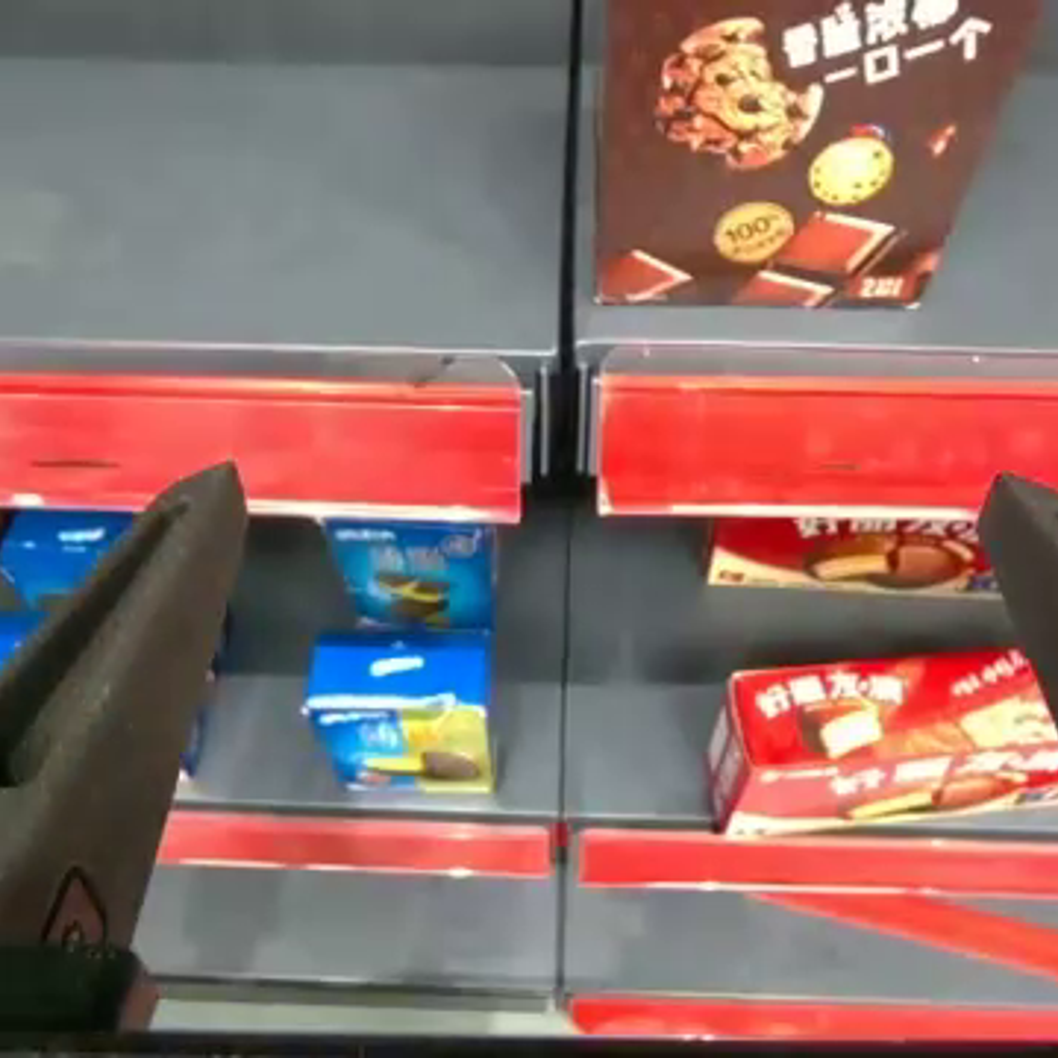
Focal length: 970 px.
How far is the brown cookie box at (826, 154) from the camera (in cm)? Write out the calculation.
Physical size ≈ 9.0 cm
Opposite edges: (598, 154), (980, 154)
Size in the image = 980 − 598 = 382 px
Distance from the camera = focal length × physical size ÷ size in the image = 970 × 9.0 ÷ 382 = 22.9 cm
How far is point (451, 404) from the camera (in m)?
0.276
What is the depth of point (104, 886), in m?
0.084
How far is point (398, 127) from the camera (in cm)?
34.0
